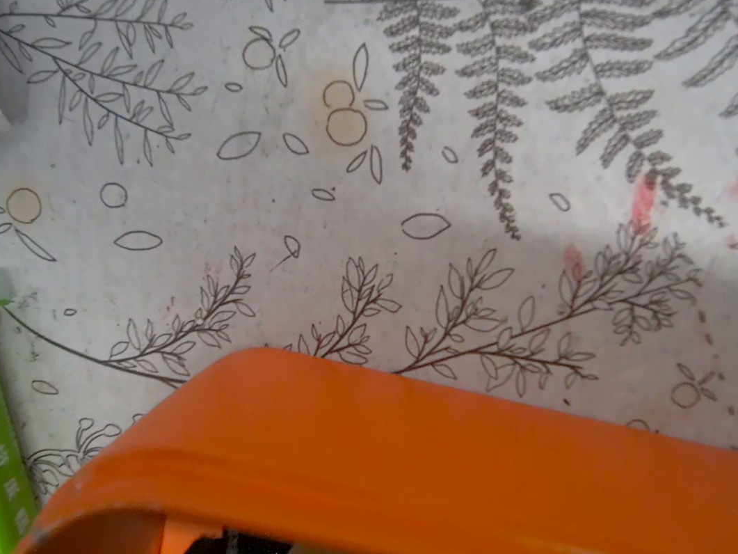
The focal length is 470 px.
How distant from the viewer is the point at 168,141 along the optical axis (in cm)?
10.4

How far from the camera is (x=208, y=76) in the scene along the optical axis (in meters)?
0.102

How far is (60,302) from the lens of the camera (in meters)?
0.108

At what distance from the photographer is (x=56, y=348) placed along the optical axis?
11.0 cm

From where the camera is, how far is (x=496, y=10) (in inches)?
3.91

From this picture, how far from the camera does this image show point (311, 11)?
0.100 meters

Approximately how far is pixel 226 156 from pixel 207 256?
0.022 metres

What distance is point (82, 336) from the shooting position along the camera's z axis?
4.30 inches

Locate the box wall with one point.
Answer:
[465,470]

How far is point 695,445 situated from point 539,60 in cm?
8.5

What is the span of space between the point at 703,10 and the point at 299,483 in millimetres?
113

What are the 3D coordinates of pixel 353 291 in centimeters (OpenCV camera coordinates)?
(-0.4, 0.3, 10.6)

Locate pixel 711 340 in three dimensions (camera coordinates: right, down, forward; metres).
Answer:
(0.074, 0.013, 0.106)

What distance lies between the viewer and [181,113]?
103 millimetres

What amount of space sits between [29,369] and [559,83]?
5.41 inches
